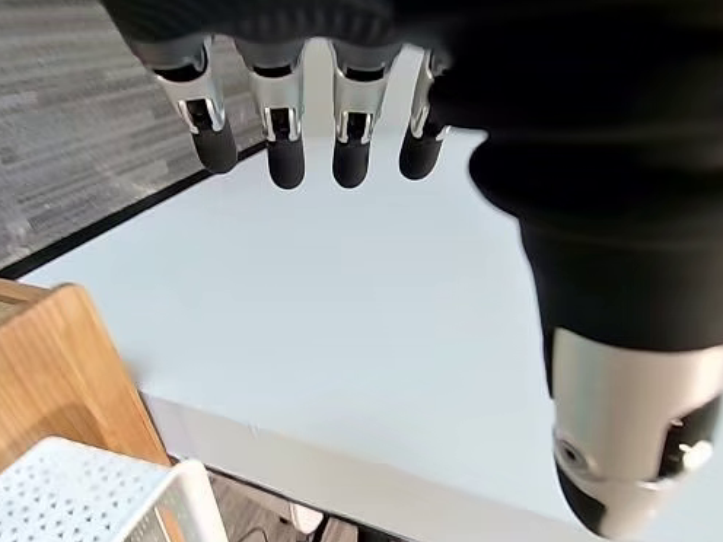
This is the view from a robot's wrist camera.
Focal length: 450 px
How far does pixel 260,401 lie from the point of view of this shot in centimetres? 42.1
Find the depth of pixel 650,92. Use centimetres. 4.7
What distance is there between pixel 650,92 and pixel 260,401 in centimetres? 41.8
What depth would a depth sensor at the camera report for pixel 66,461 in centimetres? 33.4
